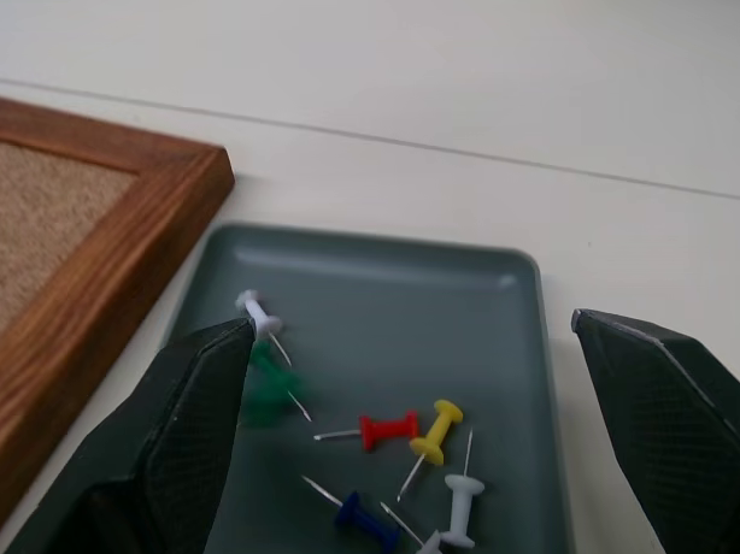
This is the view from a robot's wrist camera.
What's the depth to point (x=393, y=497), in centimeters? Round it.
I'd estimate 10 cm.

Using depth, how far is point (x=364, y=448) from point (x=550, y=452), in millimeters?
Estimated: 41 mm.

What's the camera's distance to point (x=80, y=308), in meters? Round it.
About 0.11 m.

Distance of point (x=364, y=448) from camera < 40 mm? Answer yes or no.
no

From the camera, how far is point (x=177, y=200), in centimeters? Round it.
14 cm.

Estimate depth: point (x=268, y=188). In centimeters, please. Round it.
Roughly 16 cm from the viewpoint.

